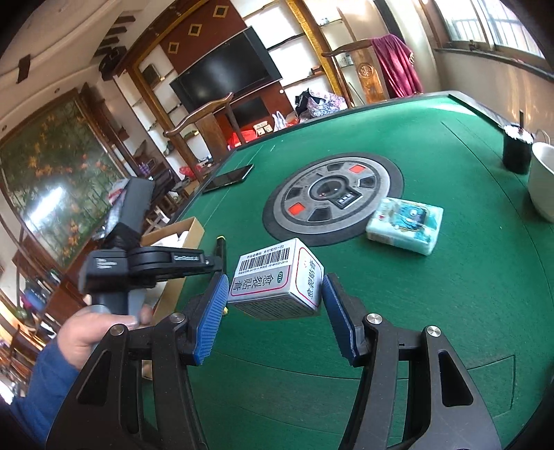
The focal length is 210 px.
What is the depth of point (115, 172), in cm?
252.1
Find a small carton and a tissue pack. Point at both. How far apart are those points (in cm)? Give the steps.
Small carton: pixel (277, 284), depth ≈ 9.8 cm
Tissue pack: pixel (405, 225), depth ≈ 17.9 cm
Difference across the image ≈ 12.9 cm
Depth difference = 17.9 - 9.8 = 8.1 cm
Total distance = √(difference across the image² + depth difference²) = √(12.9² + 8.1²) = 15.2 cm
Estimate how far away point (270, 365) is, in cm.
16.2
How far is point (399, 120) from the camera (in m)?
0.388
